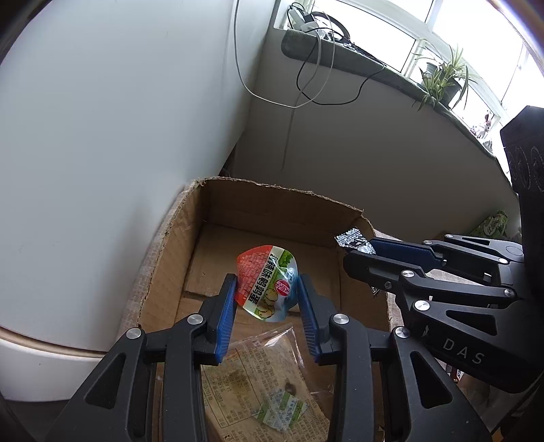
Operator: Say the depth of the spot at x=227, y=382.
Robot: 10.4 cm
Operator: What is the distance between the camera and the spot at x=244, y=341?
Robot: 12.9 cm
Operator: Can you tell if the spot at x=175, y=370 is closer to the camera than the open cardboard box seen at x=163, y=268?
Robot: yes
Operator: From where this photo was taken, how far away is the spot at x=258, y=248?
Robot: 11.9 cm
